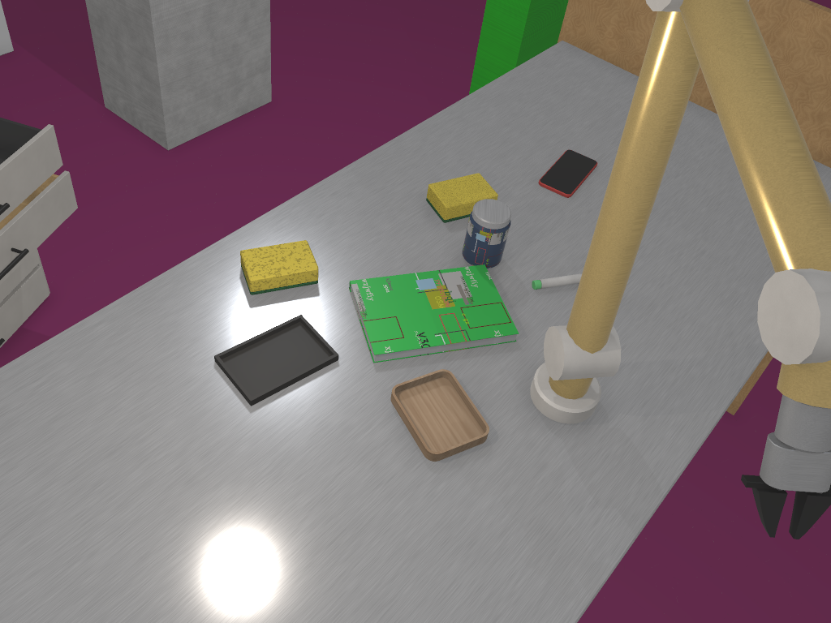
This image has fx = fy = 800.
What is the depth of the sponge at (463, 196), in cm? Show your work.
Real span ≈ 12.1 cm
Opposite edges: (430, 205), (493, 189)
Apparent span = √((493 − 430)² + (205 − 189)²) = 65 px
Distance from the camera = focal length × real span ÷ apparent span = 800 × 12.1 ÷ 65 = 148.9 cm
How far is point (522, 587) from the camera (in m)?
0.993
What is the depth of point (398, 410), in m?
1.151
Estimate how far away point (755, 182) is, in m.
0.692
